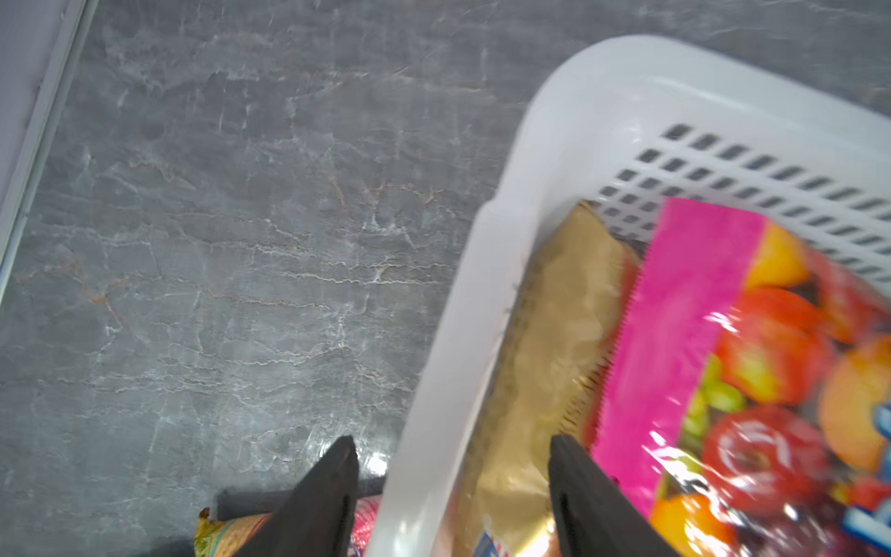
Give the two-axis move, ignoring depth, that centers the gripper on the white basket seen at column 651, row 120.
You'd go 70 mm to the right and 84 mm up.
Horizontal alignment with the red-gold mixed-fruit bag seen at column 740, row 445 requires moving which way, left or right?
I'm going with right.
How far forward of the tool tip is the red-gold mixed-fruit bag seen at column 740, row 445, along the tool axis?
13 mm or so.
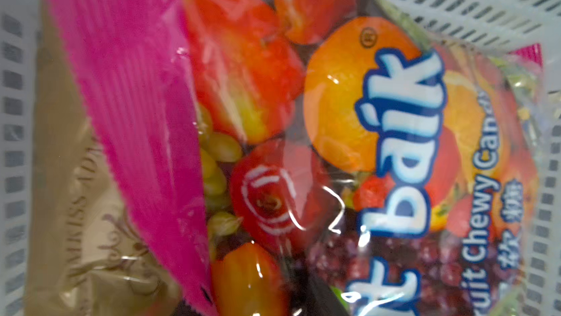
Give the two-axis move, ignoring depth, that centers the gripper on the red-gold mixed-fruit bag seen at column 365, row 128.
You'd go 35 mm to the right and 64 mm up.
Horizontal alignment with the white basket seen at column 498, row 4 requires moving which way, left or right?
I'm going with right.
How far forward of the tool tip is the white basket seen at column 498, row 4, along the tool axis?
74 mm or so.
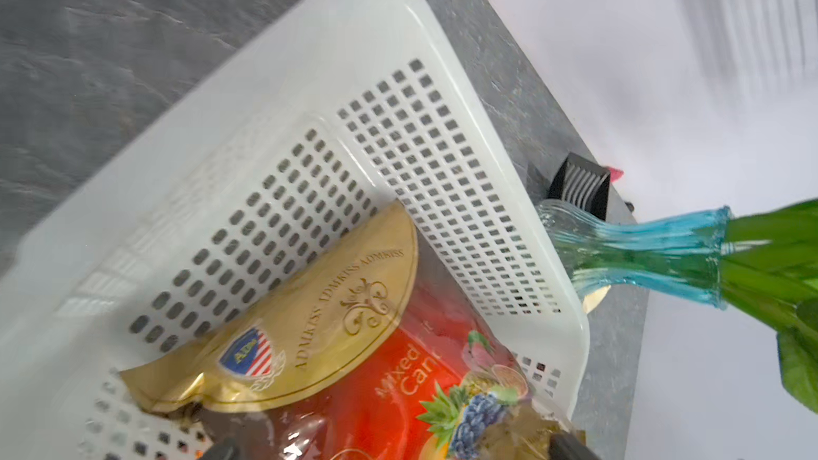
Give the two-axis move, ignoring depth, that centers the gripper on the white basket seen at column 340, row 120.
You'd go 36 mm to the left and 53 mm up.
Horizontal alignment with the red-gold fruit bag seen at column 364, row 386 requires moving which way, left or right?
I'm going with left.
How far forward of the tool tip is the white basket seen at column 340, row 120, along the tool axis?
205 mm or so.
